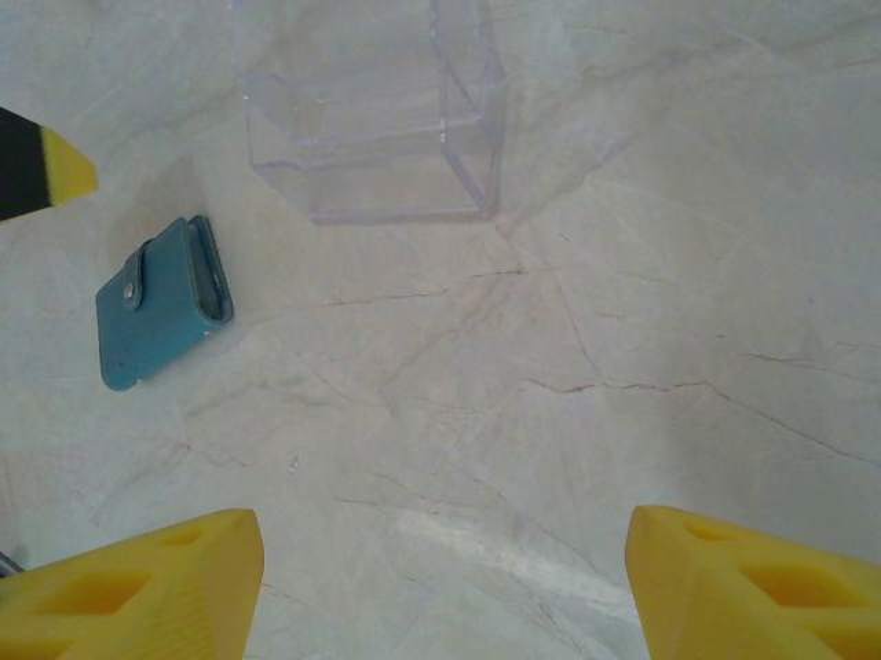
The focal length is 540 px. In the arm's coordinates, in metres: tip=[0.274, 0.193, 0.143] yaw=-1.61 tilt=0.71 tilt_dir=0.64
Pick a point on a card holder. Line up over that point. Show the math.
Card holder: at (158, 303)
Going straight down, the gripper lands at: (605, 443)
Gap right in the image ≈ -0.247 m
Gap up in the image ≈ 0.071 m
Image right, in the arm's axes = (cos(yaw), sin(yaw)) = (cos(-1.61), sin(-1.61)) = (-0.039, -0.999)
Image up, in the arm's axes = (-sin(yaw), cos(yaw)) = (0.999, -0.039)
Move = gap right · image right + gap up · image up = -0.247 · (-0.039, -0.999) + 0.071 · (0.999, -0.039) = (0.081, 0.244) m
Target = tip + move = (0.274, 0.193) + (0.081, 0.244) = (0.355, 0.437) m
Distance to move = √(0.081² + 0.244²) = 0.257 m
Lined up to begin with (within 0.02 m)? 0.257 ≥ 0.02, so no
